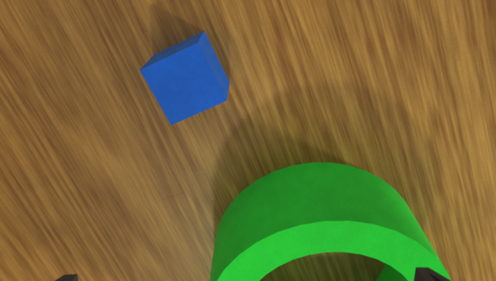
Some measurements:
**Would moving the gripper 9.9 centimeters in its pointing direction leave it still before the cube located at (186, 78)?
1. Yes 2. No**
2

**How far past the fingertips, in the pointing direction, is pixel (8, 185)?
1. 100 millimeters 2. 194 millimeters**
1

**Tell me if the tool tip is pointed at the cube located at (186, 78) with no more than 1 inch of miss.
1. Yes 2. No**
2

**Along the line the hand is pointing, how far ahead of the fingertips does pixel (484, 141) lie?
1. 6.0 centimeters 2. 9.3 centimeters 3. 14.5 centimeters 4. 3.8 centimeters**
2

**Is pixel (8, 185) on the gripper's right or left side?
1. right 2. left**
2

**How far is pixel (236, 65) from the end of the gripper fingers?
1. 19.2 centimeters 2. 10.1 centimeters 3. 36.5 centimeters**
2

